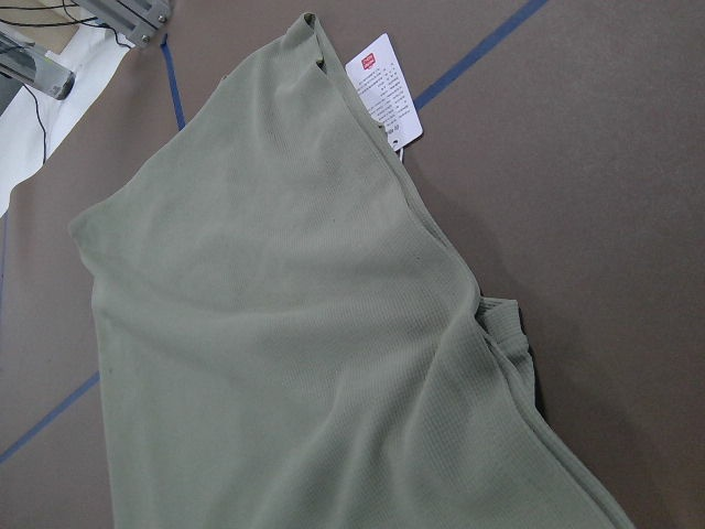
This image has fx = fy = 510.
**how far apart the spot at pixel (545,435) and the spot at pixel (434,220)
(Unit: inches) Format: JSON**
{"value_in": 5.4}

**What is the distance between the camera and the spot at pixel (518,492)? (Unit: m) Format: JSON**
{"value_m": 0.229}

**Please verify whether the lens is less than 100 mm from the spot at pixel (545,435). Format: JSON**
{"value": false}

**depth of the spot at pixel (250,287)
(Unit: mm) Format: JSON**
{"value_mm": 378}

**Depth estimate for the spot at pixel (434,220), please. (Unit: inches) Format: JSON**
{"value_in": 12.0}

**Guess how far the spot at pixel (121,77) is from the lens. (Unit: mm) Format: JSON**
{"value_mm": 654}

